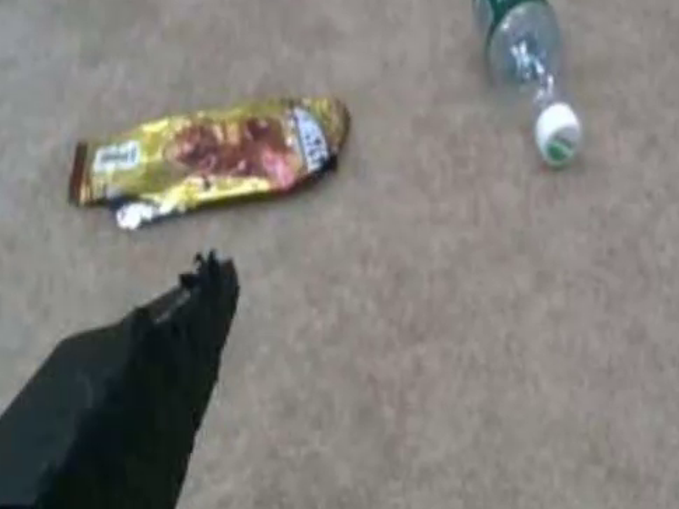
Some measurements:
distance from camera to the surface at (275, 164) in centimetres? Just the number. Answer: 49.4
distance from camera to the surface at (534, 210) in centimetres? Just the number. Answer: 46.4
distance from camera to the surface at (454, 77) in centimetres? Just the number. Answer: 56.9
